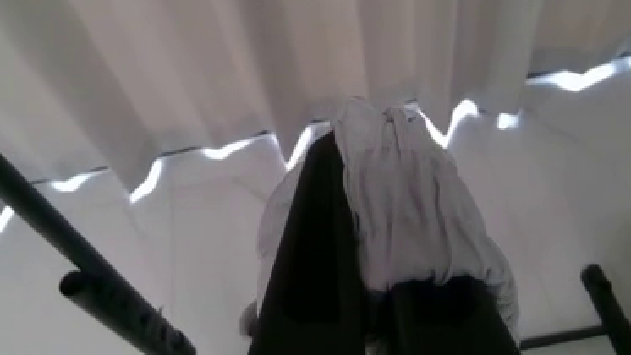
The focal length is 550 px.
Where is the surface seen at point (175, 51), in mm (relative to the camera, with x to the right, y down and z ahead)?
(-299, -269, 1160)

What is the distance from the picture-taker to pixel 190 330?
1225 mm

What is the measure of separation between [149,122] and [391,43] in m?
0.622

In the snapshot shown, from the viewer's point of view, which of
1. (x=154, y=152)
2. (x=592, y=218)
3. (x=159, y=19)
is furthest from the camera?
(x=154, y=152)

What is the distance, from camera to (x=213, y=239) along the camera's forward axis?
1.339 meters

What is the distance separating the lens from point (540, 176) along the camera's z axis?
1307 mm

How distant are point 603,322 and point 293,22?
0.866m

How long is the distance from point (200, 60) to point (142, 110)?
0.752 feet

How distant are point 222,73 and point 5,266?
2.444ft

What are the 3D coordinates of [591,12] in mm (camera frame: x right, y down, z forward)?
(627, -376, 1243)

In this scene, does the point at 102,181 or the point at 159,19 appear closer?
the point at 159,19

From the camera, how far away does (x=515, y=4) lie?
1.125m

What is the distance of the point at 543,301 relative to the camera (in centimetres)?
115.0

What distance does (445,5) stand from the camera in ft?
3.599

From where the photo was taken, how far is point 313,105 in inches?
53.96

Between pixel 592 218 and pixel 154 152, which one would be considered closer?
pixel 592 218

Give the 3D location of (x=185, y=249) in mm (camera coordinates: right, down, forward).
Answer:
(-315, 174, 1332)

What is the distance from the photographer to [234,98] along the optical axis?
1305 mm

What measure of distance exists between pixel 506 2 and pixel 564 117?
0.403 meters

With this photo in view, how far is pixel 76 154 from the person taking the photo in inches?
54.62

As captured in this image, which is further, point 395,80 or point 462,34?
point 395,80

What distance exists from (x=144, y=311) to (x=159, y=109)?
82.1cm

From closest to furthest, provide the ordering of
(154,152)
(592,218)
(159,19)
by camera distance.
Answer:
(159,19) → (592,218) → (154,152)
